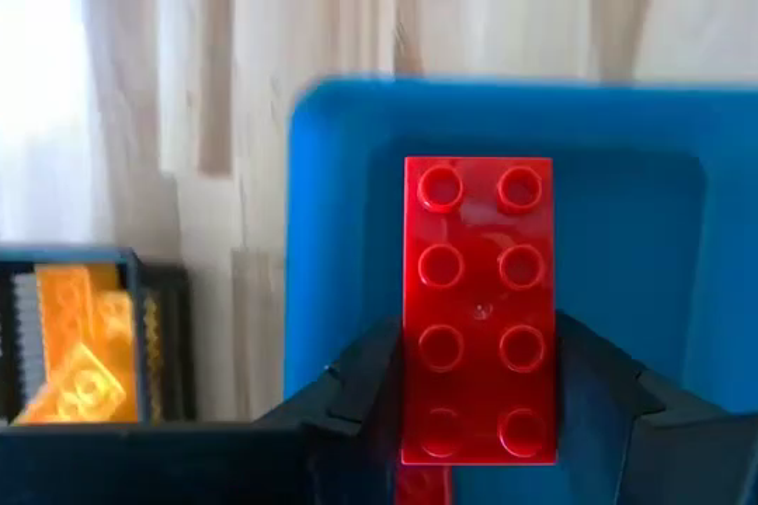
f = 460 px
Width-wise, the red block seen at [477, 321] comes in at 2.9 cm.
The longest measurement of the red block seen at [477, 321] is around 6.0 cm.
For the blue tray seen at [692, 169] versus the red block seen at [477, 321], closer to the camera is the red block.
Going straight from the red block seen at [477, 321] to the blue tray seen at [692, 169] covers 17.4 cm.
